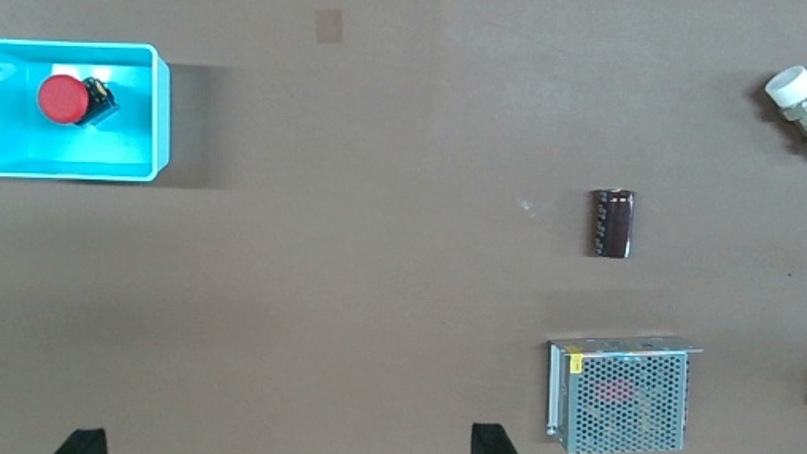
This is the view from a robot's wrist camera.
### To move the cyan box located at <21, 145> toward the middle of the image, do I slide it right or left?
right

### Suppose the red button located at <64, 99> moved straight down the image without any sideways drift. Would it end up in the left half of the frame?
yes

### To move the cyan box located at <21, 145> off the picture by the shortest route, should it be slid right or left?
left

